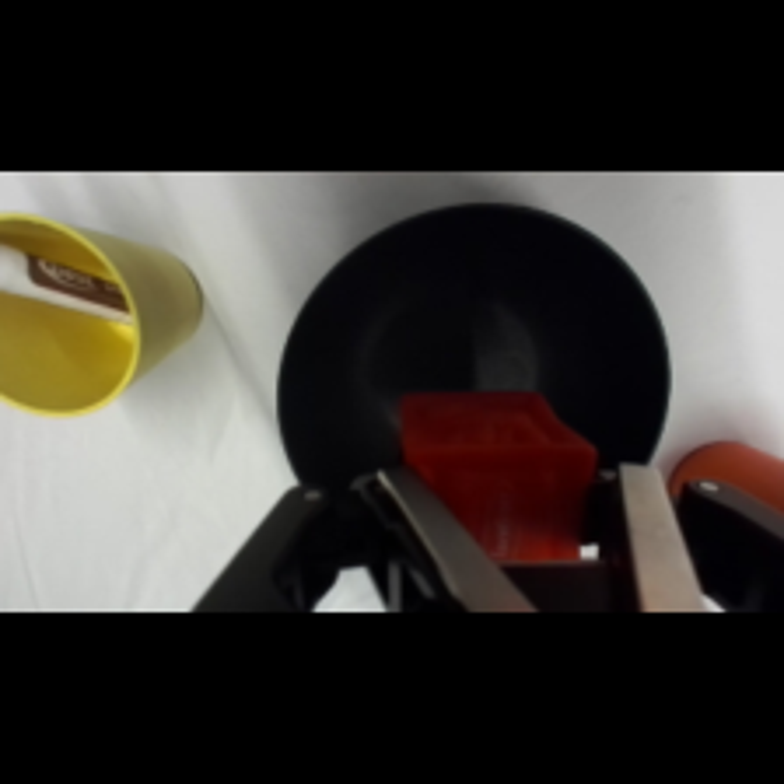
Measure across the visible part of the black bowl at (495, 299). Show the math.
True size ~ 16.4 cm
Edge pixels: (286, 356), (660, 328)
Apparent size = sqrt((660 - 286)**2 + (356 - 328)**2) = 375 px
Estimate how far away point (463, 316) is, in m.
0.241
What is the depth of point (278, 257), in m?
0.235
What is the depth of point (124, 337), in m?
0.244
